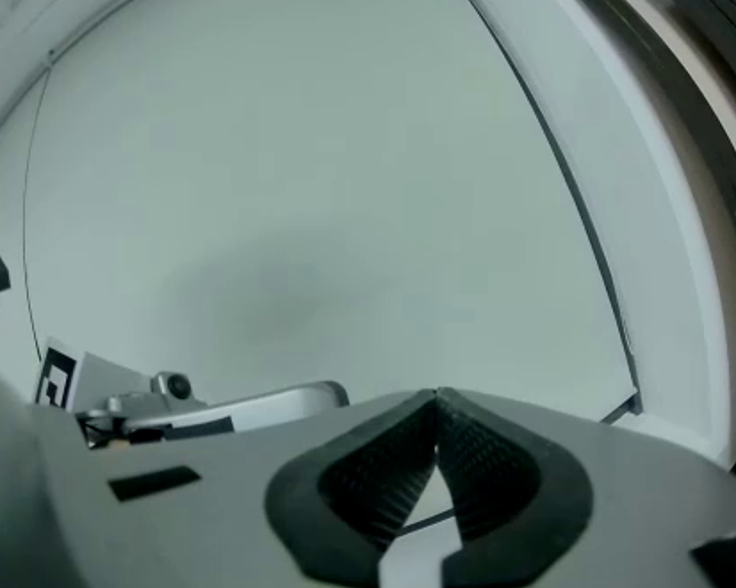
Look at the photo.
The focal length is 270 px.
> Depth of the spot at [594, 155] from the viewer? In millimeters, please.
Approx. 464 mm
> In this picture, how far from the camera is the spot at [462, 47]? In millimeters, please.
Approx. 587 mm
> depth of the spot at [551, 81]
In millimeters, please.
Approx. 474 mm
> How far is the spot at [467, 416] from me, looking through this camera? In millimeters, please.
Approx. 82 mm
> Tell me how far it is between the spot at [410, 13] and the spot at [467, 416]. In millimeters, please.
Approx. 1069 mm
